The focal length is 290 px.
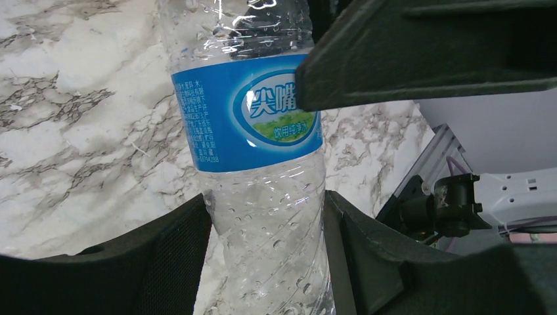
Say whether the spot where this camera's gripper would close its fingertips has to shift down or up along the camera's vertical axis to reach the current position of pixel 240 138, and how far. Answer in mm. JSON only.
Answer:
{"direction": "up", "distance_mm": 27}

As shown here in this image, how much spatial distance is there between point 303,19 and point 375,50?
41mm

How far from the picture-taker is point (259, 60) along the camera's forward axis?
98 mm

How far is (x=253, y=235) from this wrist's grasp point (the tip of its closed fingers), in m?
0.03

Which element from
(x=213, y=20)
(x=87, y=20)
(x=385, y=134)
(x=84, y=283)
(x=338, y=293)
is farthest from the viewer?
(x=385, y=134)

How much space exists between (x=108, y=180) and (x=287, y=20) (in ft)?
0.97

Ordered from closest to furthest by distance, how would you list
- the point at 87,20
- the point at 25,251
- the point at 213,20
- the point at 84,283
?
the point at 84,283 → the point at 213,20 → the point at 25,251 → the point at 87,20

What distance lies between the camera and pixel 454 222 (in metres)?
0.41

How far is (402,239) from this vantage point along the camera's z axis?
3.35 inches

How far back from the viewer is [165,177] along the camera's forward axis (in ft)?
1.13

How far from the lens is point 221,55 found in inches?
3.76

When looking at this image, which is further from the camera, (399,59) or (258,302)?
(258,302)

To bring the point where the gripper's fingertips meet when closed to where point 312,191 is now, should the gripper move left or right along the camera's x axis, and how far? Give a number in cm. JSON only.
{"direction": "right", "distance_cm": 2.0}

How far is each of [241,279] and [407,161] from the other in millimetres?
555

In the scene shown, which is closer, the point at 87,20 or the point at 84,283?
the point at 84,283

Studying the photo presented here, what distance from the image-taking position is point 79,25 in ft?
1.12

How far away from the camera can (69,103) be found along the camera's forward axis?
0.32 metres

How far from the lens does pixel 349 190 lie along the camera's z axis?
0.49 meters

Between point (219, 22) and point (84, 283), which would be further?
point (219, 22)

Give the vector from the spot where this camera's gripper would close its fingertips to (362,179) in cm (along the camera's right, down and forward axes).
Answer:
(15.4, 1.5, 36.6)

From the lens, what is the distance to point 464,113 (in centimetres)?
67.0

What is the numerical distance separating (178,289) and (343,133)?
0.47 meters

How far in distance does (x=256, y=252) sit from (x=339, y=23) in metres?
0.09

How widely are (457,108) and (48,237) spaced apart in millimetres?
787

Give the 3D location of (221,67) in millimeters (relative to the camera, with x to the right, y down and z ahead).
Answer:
(-20, -31, 96)

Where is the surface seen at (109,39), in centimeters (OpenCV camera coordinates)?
(-21.7, -15.4, 35.6)

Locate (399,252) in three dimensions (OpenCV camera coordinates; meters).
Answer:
(0.029, 0.022, 0.069)
